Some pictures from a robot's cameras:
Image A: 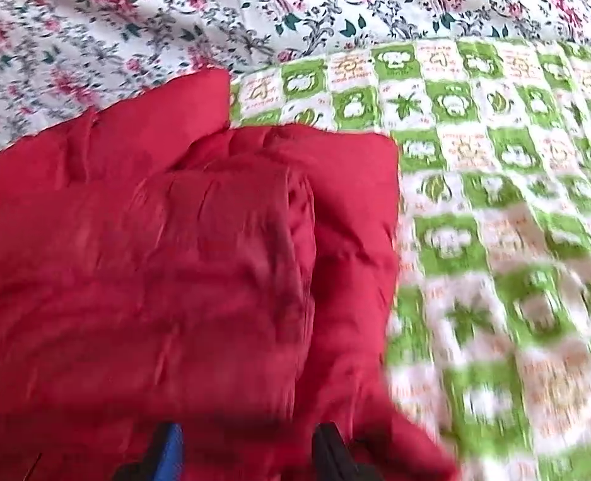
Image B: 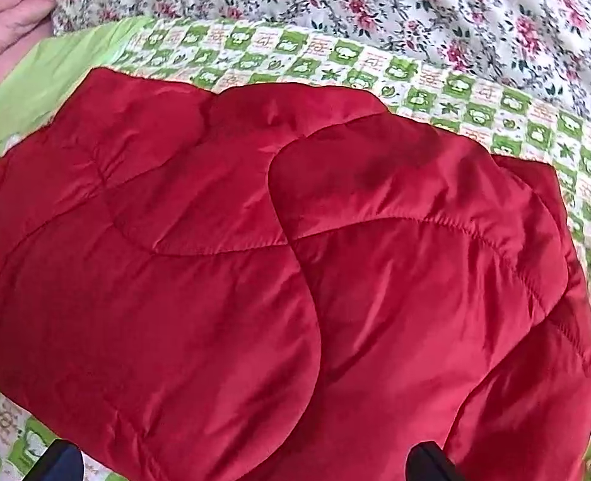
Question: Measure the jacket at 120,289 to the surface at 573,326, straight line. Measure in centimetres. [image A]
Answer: Straight line: 21.7 cm.

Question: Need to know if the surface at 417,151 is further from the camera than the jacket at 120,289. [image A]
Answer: yes

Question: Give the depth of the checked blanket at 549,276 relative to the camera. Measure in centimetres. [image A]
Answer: Estimated at 17.5 cm.

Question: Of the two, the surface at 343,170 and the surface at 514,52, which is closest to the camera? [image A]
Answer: Going with the surface at 343,170.

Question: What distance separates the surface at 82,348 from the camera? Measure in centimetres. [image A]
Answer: Depth: 14.5 cm.

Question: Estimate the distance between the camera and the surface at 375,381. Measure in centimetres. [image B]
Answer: 14.3 cm, roughly.

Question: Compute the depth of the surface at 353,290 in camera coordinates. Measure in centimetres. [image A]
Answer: It's roughly 16.7 cm from the lens.

